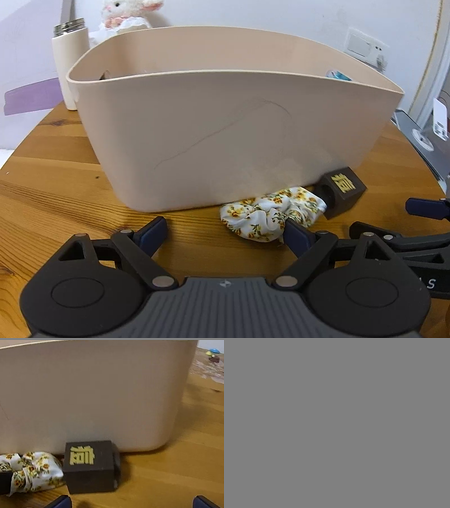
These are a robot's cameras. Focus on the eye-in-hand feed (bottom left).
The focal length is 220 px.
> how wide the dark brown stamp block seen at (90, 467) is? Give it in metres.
0.045 m
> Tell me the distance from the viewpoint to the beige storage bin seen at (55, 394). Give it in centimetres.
14.7 cm
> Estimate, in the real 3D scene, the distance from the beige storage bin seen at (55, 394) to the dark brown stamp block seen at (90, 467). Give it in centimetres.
6.0 cm
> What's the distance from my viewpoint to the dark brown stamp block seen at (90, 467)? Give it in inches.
6.4 in
